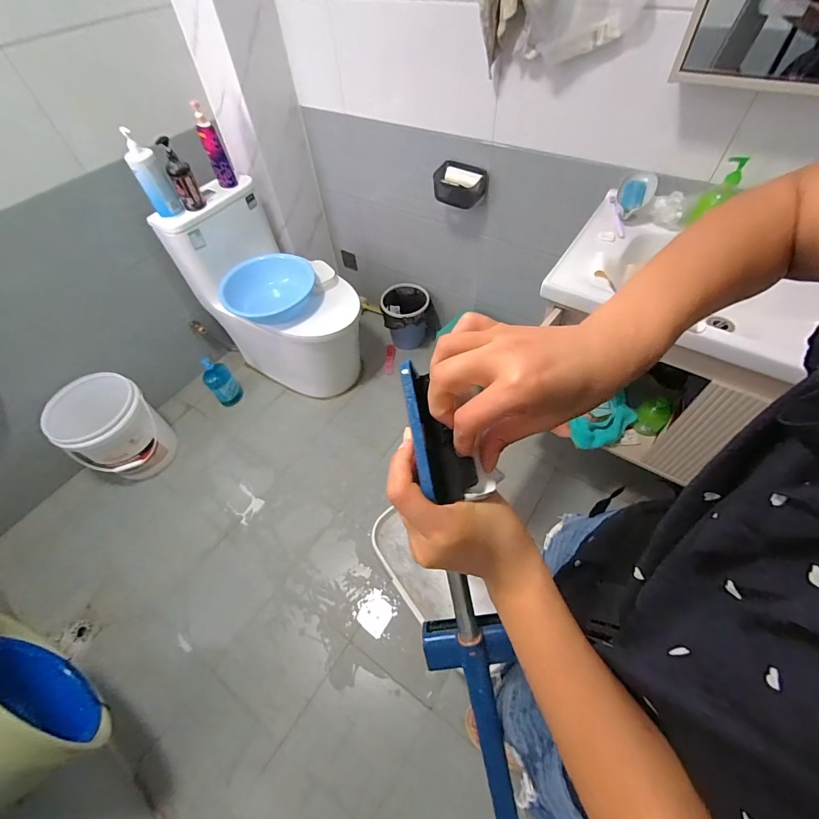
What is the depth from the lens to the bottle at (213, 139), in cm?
123.3
